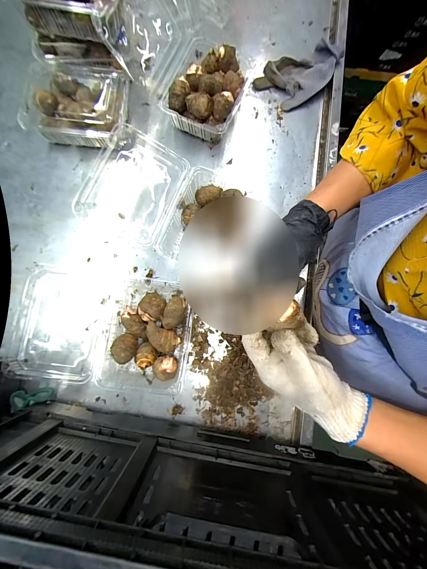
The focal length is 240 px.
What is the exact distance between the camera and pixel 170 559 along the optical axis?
169 mm

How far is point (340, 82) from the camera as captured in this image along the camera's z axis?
47.2cm

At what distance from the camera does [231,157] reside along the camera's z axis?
480 mm

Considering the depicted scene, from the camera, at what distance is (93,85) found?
444mm

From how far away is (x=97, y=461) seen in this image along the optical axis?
0.282m

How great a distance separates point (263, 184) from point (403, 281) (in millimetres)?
331

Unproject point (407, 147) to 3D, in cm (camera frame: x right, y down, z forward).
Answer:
(22.4, -15.9, 27.8)

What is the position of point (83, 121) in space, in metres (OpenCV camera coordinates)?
(-0.223, -0.280, 0.413)

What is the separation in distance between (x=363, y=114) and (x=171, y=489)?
0.503m

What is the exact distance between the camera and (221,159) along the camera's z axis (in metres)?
0.482

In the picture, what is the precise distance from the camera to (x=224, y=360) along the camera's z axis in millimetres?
408

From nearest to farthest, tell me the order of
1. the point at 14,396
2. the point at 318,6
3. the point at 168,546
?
1. the point at 168,546
2. the point at 14,396
3. the point at 318,6

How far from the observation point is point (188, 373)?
412 millimetres

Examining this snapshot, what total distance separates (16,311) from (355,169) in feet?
1.830

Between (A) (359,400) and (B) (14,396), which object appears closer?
(A) (359,400)

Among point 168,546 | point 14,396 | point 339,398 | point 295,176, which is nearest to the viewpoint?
point 168,546

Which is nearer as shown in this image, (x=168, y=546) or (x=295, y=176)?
(x=168, y=546)

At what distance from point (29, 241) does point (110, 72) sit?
345mm

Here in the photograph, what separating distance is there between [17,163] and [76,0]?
0.279 m

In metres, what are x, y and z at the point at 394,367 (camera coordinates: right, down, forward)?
(0.223, 0.102, 0.296)

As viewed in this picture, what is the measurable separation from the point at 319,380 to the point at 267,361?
49 millimetres

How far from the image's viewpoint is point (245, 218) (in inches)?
17.34

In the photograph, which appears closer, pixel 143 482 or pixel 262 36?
pixel 143 482
